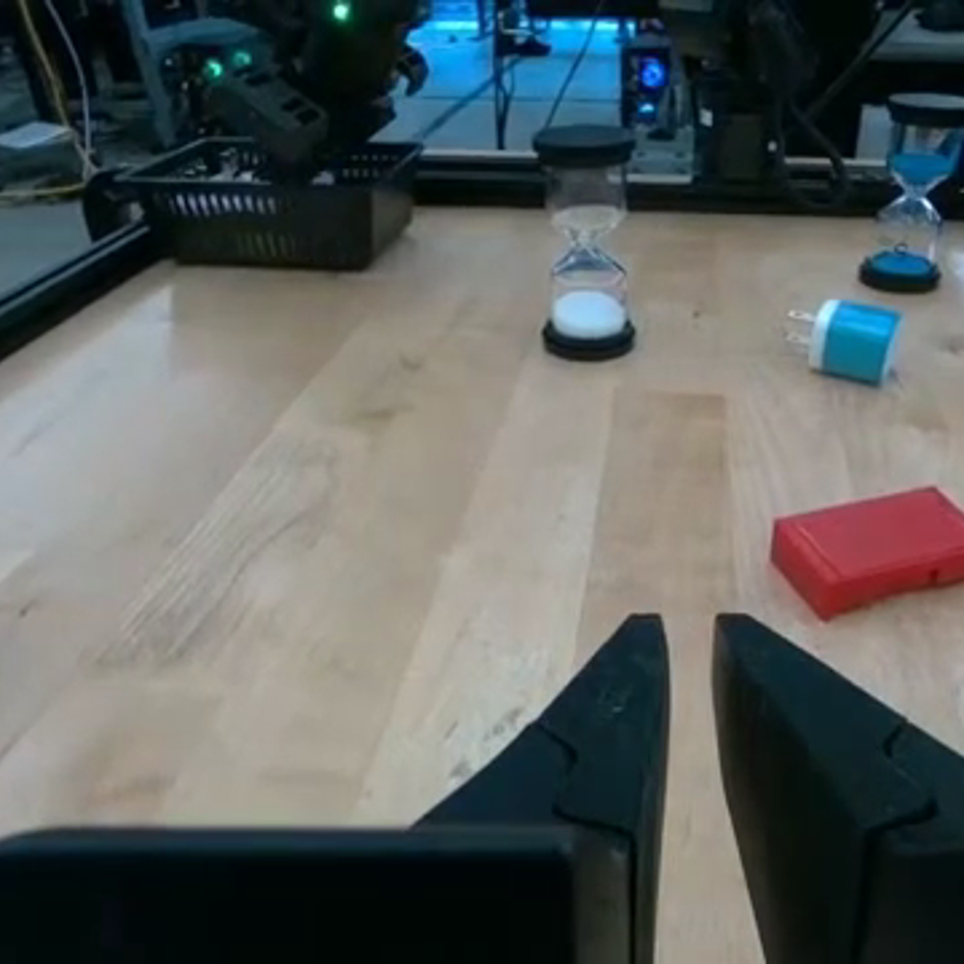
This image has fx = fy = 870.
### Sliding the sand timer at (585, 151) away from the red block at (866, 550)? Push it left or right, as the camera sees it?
Left

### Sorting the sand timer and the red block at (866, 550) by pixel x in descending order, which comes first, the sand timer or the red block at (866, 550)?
The red block

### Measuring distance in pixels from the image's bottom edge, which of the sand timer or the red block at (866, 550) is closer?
The red block

